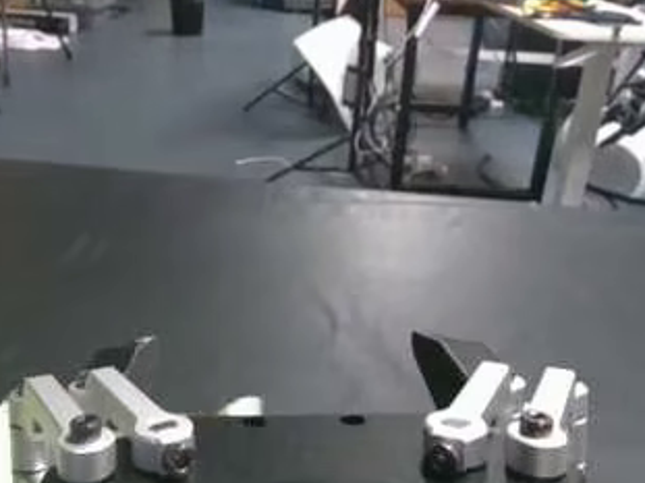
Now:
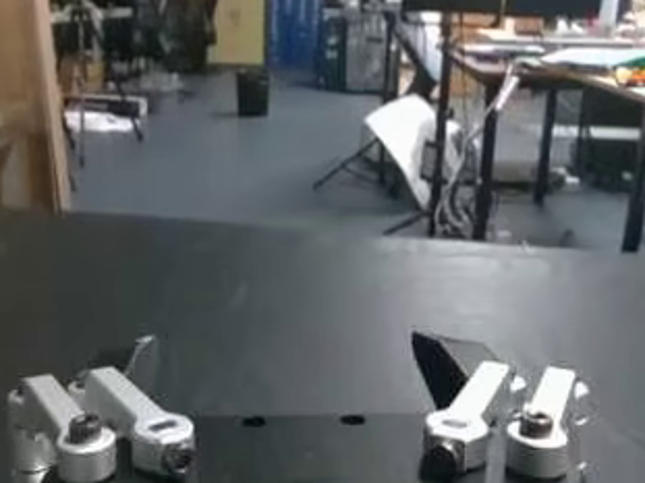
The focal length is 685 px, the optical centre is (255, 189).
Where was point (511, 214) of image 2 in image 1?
[433, 139]
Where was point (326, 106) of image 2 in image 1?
[262, 25]
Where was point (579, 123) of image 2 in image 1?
[506, 47]
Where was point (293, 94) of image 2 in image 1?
[229, 12]
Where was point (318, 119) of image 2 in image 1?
[253, 38]
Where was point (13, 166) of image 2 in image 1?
out of view
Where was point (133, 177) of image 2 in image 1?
[60, 98]
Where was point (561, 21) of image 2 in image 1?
out of view
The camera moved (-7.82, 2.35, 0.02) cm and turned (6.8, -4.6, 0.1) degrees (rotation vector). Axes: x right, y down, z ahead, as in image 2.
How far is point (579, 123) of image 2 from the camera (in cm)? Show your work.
Same point in image 1: (506, 47)
Lens distortion: small
Corrected for the turn = (506, 47) rotated by (-6.8, 4.6, -0.1) degrees = (565, 126)
Disparity in x = 565 - 579 = -14 px
Pixels from centre = 565 - 255 = 310 px
Depth = (focal length * move right - pixels from centre * move ahead) / disparity = (685 * (-7.82) - 310 * 0.02) / (-14) = (-5356.7 - 6.2) / (-14) = -5362.9 / (-14) = 383.1 cm
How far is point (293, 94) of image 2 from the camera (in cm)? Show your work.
Same point in image 1: (229, 12)
Lens distortion: small
Corrected for the turn = (229, 12) rotated by (-6.8, 4.6, -0.1) degrees = (284, 97)
Disparity in x = 284 - 293 = -9 px, too small to triangulate
Depth by eye ~ 640.3 cm
